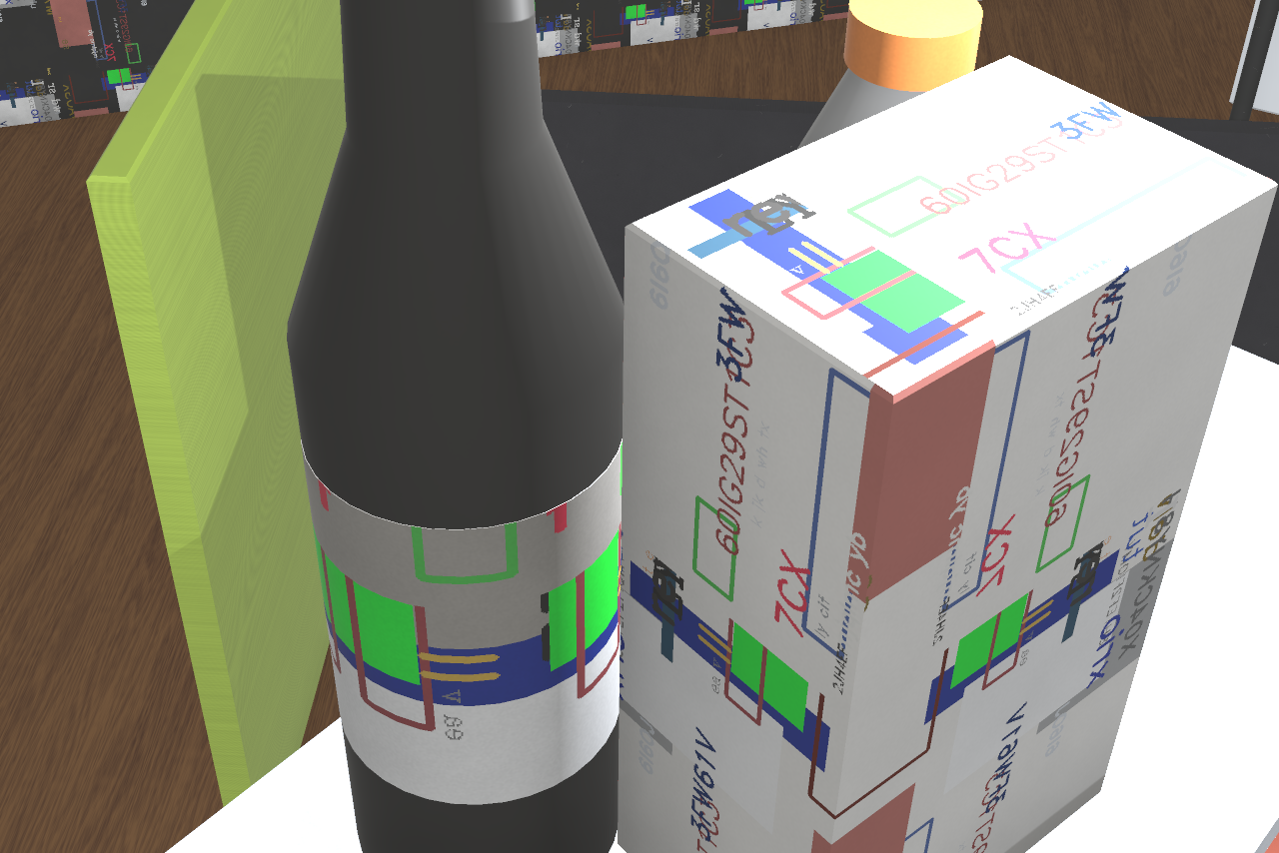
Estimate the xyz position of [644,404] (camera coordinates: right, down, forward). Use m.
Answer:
(0.001, -0.004, 0.298)

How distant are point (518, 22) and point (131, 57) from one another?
3.439 meters

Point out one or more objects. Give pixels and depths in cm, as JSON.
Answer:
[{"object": "box", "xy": [912, 467], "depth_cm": 25.9}]

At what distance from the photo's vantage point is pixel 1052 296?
0.870ft

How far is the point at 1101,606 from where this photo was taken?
339 mm

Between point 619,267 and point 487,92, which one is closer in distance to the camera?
point 487,92

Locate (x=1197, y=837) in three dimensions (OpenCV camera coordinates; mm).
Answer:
(127, 93, 389)

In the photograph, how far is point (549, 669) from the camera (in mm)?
325

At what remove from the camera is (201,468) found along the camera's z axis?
1.736 meters

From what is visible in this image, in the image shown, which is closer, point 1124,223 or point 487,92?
point 487,92

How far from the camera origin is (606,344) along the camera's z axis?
0.294 meters

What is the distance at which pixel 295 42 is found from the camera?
2024 mm

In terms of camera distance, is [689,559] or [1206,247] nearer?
[1206,247]

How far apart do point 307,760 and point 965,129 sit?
213 millimetres

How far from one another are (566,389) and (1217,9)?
4061mm

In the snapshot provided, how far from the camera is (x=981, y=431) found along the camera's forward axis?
26.7 cm

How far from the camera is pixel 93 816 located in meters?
2.156

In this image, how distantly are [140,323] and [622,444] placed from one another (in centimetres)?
134.6
